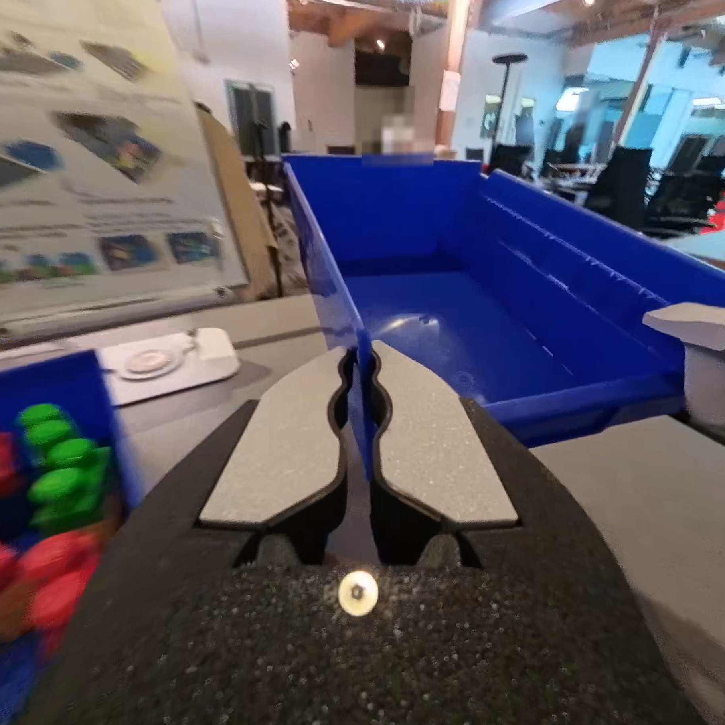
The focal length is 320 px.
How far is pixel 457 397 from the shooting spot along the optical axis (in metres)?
0.095

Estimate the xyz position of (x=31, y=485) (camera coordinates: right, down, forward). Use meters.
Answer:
(-0.314, 0.118, 0.304)

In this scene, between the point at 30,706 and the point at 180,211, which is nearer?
the point at 30,706

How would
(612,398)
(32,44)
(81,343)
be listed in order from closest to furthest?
(612,398)
(32,44)
(81,343)

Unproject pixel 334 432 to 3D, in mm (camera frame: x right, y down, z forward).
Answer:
(-7, 18, 83)

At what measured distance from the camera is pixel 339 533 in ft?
0.903

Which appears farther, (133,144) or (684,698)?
(133,144)

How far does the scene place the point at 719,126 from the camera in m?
4.923

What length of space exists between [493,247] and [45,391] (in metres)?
0.464

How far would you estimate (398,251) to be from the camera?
1.266 feet

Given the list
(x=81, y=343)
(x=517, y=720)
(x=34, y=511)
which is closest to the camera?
(x=517, y=720)

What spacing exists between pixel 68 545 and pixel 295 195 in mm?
271

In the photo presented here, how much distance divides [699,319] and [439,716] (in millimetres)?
219

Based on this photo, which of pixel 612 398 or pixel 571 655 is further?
pixel 612 398

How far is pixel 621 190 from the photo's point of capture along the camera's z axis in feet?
5.562

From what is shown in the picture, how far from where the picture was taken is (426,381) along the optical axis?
10.2 centimetres

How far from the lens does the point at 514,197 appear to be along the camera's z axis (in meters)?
0.308

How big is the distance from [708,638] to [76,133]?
68.9 cm

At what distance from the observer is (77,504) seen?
0.230 m

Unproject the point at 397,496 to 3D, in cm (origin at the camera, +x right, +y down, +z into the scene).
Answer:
(0.7, 2.8, 6.7)

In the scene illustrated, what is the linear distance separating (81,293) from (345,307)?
347mm

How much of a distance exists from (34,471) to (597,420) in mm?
481

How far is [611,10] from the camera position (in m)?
4.984
